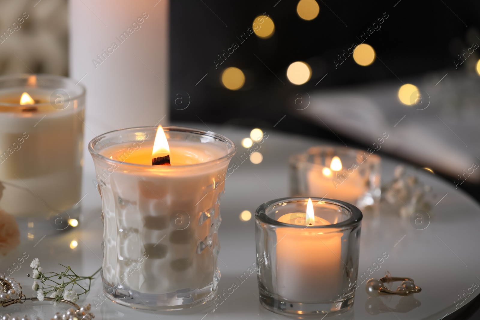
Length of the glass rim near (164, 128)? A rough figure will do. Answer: 9cm
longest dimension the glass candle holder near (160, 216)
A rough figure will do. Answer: 10cm
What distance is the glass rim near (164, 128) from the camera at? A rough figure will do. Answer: 47cm
